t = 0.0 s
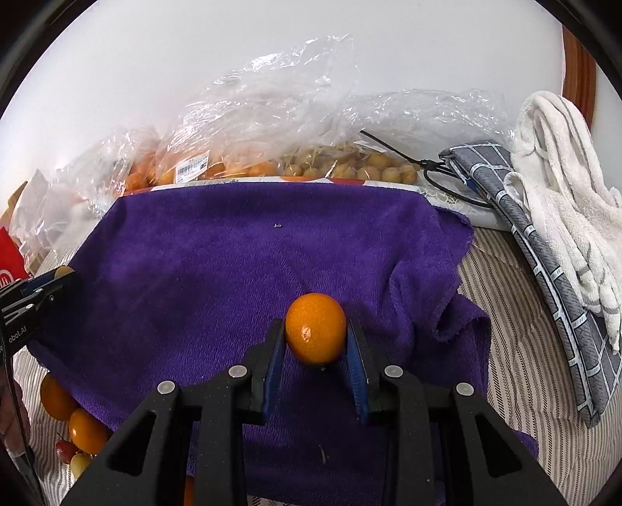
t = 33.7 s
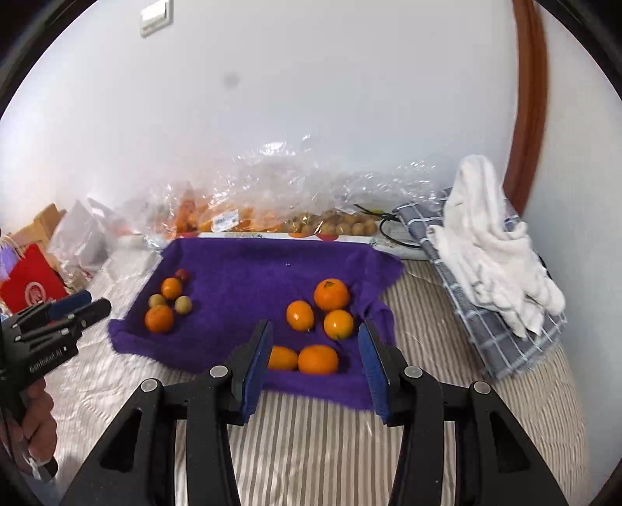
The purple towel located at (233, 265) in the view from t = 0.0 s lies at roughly 175 mm from the camera.
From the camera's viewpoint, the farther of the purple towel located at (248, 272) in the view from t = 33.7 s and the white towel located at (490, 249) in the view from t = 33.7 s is the purple towel.
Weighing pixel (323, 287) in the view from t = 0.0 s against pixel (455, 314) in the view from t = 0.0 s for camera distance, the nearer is pixel (455, 314) in the view from t = 0.0 s.
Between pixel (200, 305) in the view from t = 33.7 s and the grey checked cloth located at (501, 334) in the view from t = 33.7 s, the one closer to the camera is the grey checked cloth located at (501, 334) in the view from t = 33.7 s.
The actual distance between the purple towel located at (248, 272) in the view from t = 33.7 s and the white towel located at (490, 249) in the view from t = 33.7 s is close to 338 mm.
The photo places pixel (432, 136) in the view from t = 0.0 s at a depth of 214 mm.
